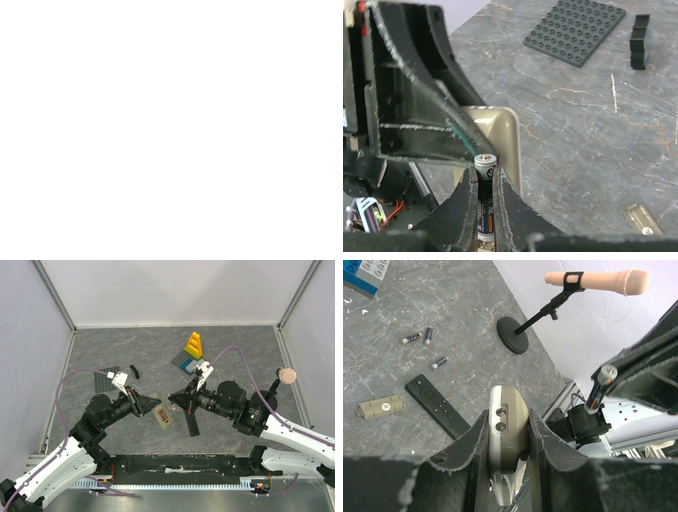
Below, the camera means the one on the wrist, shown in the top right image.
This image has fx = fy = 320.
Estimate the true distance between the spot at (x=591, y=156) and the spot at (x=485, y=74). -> 258 mm
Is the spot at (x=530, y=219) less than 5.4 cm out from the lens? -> no
